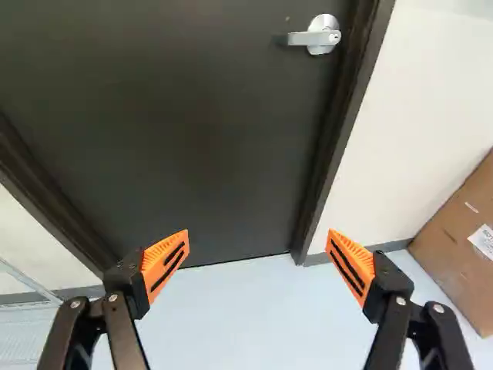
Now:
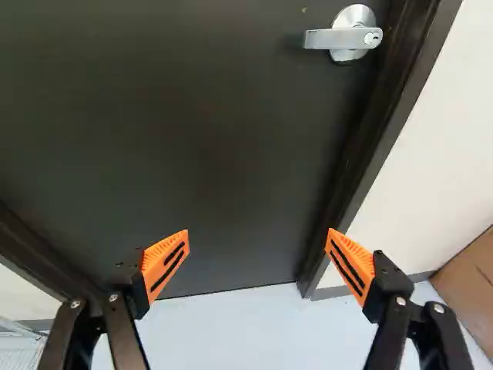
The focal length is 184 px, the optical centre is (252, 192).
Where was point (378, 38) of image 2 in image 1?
[338, 38]
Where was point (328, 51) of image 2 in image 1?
[306, 46]
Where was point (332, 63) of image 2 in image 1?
[309, 56]
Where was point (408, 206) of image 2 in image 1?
[377, 172]
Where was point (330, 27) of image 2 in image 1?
[307, 30]
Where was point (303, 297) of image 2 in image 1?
[296, 264]
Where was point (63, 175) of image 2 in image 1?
[99, 147]
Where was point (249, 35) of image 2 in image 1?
[249, 36]
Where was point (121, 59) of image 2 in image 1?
[156, 53]
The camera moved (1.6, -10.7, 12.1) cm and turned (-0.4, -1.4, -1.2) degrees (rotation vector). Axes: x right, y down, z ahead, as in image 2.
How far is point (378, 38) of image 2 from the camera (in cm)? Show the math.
In image 1: (338, 38)
Lens distortion: small
Without the rotation = (338, 38) rotated by (0.4, 1.4, 1.2) degrees = (347, 36)
Disparity in x = 347 - 378 = -31 px
Pixels from centre = 347 - 252 = 95 px
Depth = (focal length × move right - pixels from centre × move ahead) / disparity = (184 × 1.6 - 95 × 12.1) / (-31) = (294.4 - 1149.5) / (-31) = -855.1 / (-31) = 27.6 cm
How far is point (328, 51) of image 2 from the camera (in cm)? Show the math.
In image 1: (306, 46)
Lens distortion: small
Without the rotation = (306, 46) rotated by (0.4, 1.4, 1.2) degrees = (314, 44)
Disparity in x = 314 - 328 = -14 px
Pixels from centre = 314 - 252 = 62 px
Depth = (focal length × move right - pixels from centre × move ahead) / disparity = (184 × 1.6 - 62 × 12.1) / (-14) = (294.4 - 750.2) / (-14) = -455.8 / (-14) = 32.6 cm
